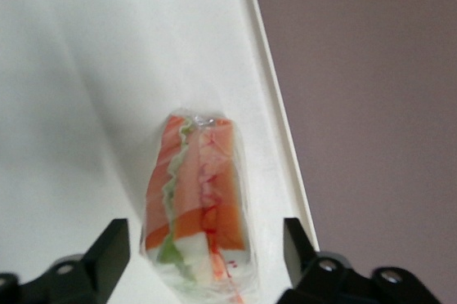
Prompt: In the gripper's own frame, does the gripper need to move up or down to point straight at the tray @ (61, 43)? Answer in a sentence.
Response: In the tool frame, the vertical direction toward the tray @ (61, 43) is up.

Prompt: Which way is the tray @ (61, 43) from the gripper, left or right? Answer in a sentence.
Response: The tray @ (61, 43) lies to the gripper's left.

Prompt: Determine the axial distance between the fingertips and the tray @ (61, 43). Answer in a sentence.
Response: The forward offset of the tray @ (61, 43) from the gripper's fingertips along the tool axis is 6.9 centimetres.

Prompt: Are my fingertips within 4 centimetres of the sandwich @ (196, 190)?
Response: Yes.

